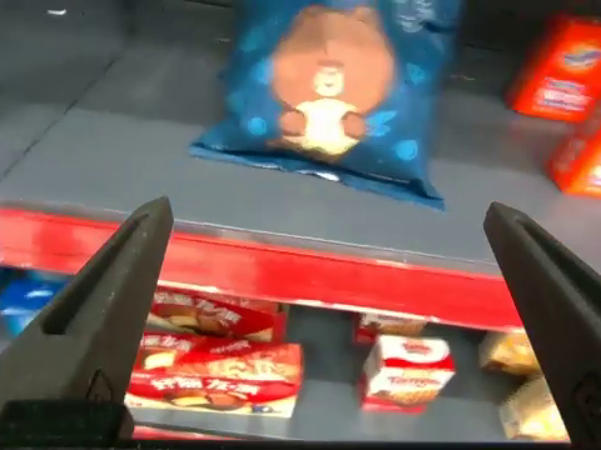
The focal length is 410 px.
<question>Seen from the camera, which is farther off, the surface at (38, 345) or the surface at (208, 395)? Format: JSON</question>
<answer>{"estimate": "surface at (208, 395)"}</answer>
<question>how about the surface at (63, 244), is it farther than 19 centimeters from the camera
Format: JSON</question>
<answer>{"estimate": true}</answer>
<question>In this picture, how far from the camera is the surface at (408, 306) in centimetres? Format: JSON</question>
<answer>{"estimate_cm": 30.1}</answer>
